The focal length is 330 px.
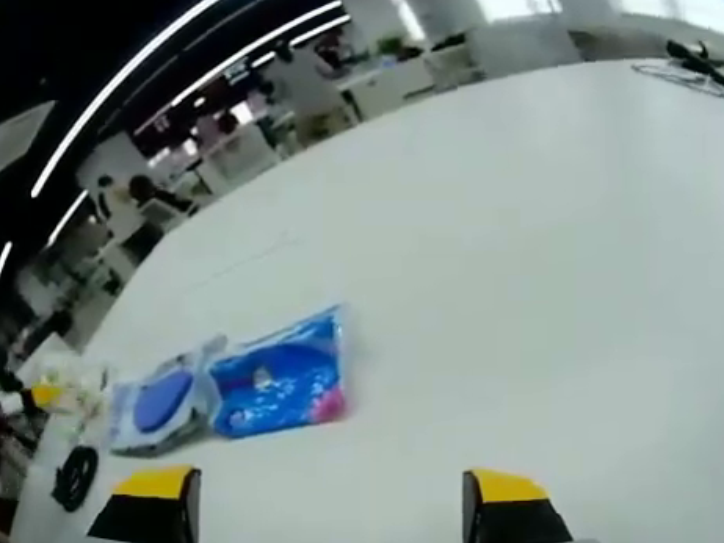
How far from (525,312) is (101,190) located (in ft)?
11.812

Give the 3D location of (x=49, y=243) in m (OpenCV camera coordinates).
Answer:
(-4.512, -0.627, 3.234)

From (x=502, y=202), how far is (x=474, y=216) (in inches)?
1.52

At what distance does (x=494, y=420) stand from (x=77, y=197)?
549.0 centimetres

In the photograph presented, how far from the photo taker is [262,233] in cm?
56.6

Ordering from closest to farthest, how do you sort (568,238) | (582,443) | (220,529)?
(582,443)
(220,529)
(568,238)

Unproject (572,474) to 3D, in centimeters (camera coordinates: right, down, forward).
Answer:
(11.5, 9.9, 12.3)

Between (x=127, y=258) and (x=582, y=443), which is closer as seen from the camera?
(x=582, y=443)

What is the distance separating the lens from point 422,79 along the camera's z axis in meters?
2.758

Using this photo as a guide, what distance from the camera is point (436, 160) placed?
486mm

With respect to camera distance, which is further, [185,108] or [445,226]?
[185,108]

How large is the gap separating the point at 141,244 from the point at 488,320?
11.533 feet

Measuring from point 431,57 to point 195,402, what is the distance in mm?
3334

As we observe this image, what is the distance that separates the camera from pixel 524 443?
15.0 centimetres

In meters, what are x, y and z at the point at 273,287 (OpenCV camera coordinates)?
(-0.109, 0.018, 0.398)

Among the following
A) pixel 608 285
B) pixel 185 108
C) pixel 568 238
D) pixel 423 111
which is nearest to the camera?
pixel 608 285

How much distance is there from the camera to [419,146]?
22.45 inches

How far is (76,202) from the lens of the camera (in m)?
3.453

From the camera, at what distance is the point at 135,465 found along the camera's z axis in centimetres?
25.0

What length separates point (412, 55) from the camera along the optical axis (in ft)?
9.233

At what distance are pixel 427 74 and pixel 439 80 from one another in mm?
135

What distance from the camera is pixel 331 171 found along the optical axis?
0.670 meters

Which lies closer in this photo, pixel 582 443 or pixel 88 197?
pixel 582 443
